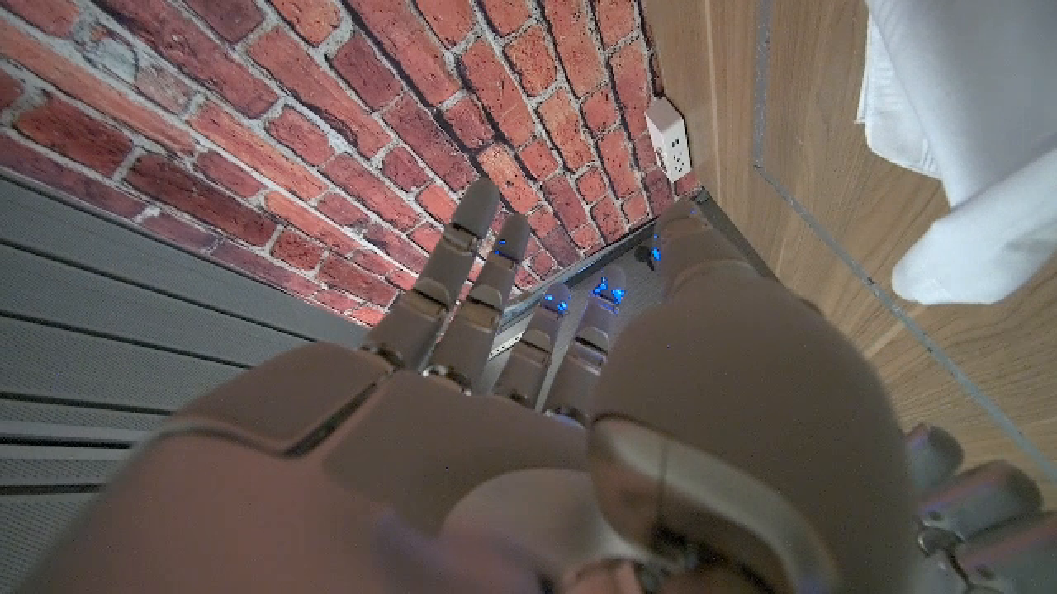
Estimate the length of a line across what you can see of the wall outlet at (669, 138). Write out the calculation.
Actual span ≈ 14.8 cm
Edges: (657, 99), (682, 175)
Span in the image = √((682 - 657)² + (175 - 99)²) = 80 px
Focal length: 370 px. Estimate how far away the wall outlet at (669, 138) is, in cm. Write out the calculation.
Distance = focal length · actual span / span in the image = 370 · 14.8 / 80 = 68.5 cm
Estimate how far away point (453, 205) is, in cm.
74.1
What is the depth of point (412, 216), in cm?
73.3
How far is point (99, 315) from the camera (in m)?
1.105
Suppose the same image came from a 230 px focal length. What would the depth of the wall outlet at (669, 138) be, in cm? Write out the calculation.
Distance = focal length · actual span / span in the image = 230 · 14.8 / 80 = 42.5 cm
